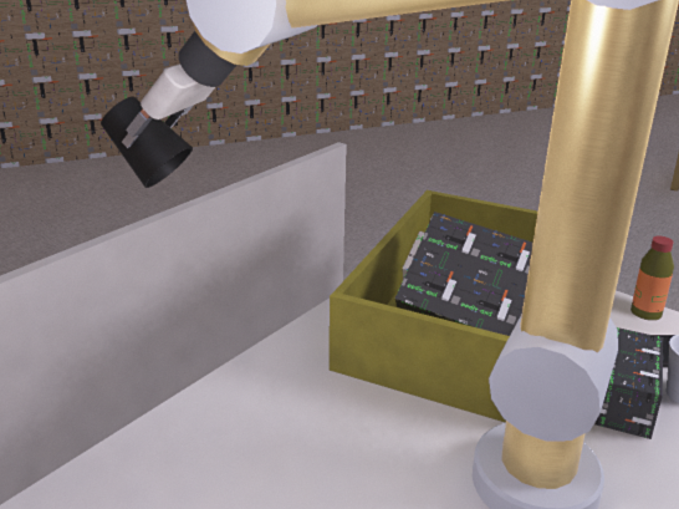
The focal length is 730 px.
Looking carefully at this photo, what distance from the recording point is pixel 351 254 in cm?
270.0

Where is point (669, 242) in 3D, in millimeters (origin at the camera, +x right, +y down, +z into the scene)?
(503, -19, 1105)

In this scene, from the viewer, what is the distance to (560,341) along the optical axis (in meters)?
0.71

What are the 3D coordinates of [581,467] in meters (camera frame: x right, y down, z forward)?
(0.269, 0.236, 0.822)

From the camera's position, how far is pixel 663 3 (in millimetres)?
557

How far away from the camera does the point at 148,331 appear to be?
123.7 centimetres

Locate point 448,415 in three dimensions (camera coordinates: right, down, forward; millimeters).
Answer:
(140, 205, 948)

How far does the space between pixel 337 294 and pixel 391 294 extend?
0.23 meters

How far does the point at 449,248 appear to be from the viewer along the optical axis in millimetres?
1045

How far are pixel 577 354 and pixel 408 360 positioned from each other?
297 millimetres

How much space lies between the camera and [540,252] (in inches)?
27.18

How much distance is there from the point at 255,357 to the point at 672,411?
0.56 meters

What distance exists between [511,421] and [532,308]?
122 mm

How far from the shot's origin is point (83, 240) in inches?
108.64

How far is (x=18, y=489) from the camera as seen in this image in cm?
113.0

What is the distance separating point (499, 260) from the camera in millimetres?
1024
